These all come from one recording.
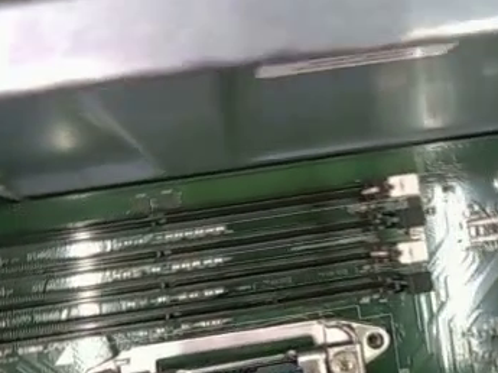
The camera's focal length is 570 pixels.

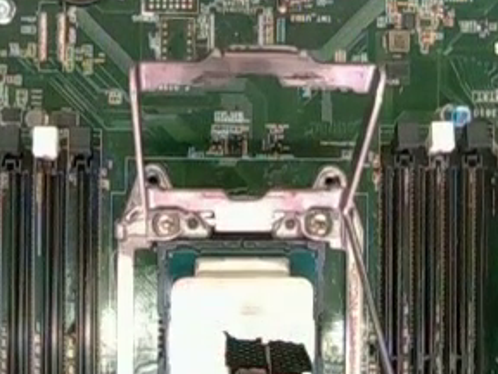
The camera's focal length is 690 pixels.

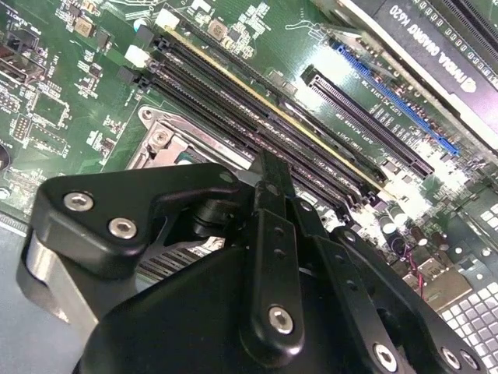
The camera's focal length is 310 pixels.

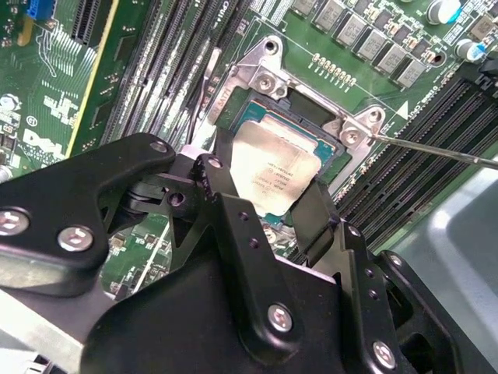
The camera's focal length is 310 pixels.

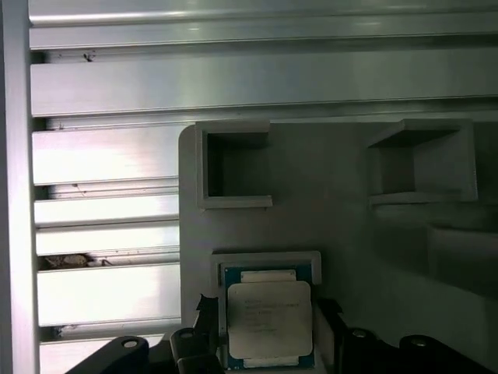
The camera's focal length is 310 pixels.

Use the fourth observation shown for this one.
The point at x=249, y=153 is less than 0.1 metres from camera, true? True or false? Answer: False.
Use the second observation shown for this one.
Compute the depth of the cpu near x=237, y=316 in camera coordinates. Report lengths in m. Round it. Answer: 0.21
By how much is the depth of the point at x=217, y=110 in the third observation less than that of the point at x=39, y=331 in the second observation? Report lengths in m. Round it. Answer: 0.05
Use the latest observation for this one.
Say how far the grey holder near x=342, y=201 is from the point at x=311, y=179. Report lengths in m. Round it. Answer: 0.02
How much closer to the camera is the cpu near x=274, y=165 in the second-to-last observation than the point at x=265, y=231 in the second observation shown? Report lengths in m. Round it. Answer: 0.06
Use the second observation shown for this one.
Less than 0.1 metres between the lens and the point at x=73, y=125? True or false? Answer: False.
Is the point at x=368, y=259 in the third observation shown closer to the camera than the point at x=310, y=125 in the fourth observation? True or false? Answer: True.
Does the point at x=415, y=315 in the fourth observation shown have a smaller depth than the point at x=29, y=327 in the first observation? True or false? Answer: True.
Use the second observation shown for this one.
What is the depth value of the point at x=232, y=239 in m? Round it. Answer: 0.21
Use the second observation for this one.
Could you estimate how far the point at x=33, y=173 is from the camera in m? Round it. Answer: 0.21
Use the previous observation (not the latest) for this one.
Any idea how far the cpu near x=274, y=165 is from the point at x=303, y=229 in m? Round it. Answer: 0.03
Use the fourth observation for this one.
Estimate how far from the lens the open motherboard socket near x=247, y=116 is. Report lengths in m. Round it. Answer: 0.14
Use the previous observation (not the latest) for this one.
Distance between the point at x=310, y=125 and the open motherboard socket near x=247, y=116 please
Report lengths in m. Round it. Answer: 0.03
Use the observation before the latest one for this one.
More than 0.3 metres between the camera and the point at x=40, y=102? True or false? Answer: False.
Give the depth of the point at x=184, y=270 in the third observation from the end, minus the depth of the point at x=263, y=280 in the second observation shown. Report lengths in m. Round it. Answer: -0.13
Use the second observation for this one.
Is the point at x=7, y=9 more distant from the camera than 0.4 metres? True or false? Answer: False.
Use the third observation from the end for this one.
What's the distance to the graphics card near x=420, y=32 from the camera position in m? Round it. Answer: 0.08
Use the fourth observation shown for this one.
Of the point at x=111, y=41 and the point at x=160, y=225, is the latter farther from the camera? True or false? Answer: True.
